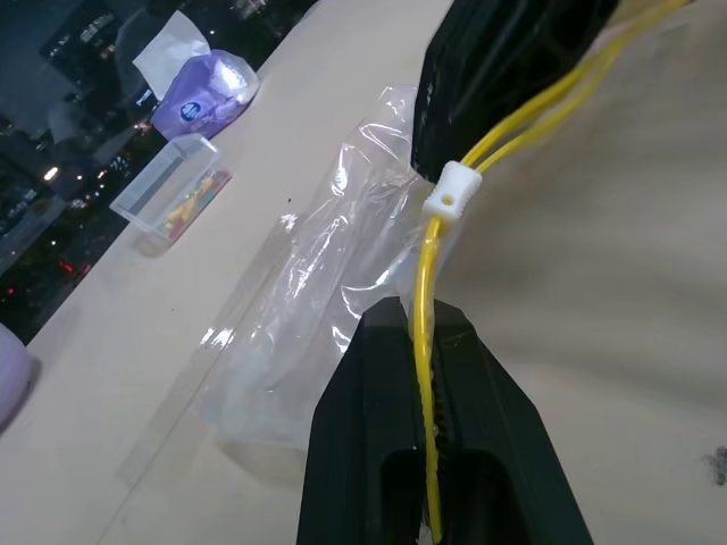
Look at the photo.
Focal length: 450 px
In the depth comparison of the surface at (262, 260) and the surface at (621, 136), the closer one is the surface at (621, 136).
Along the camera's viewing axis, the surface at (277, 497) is 15.7 cm out.
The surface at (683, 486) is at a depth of 9.3 cm.
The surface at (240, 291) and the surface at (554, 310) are 19.0 cm apart.
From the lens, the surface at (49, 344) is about 47.8 cm away.
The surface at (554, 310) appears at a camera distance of 13.6 cm.
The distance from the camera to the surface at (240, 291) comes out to 27.4 cm.
